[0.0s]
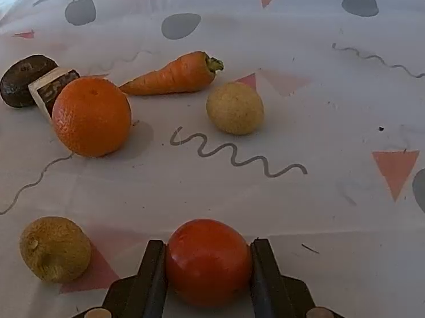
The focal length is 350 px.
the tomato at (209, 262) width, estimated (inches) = 1.0
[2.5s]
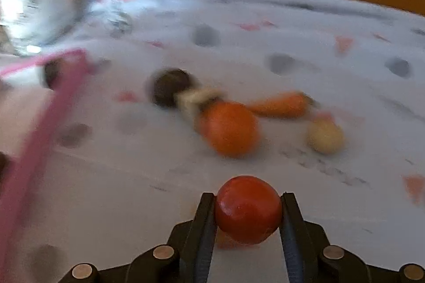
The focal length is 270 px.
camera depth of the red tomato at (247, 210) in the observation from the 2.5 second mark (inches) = 4.0
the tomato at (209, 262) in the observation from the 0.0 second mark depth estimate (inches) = 4.0
